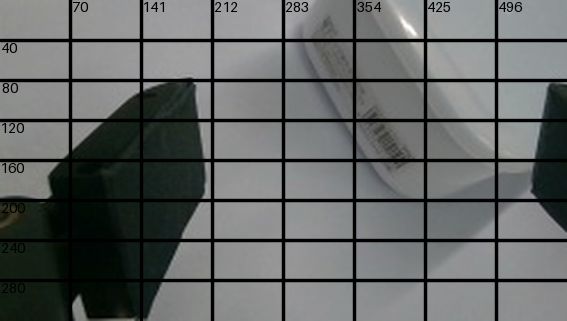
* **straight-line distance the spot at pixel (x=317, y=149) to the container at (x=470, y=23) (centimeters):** 8.0
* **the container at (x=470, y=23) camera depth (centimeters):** 17.5
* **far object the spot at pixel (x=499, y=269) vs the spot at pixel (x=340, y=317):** spot at pixel (x=499, y=269)
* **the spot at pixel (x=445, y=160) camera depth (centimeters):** 17.4
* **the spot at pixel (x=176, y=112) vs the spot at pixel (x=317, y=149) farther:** spot at pixel (x=317, y=149)
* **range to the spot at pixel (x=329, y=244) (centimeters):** 19.6
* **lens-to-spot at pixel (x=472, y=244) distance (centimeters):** 22.4
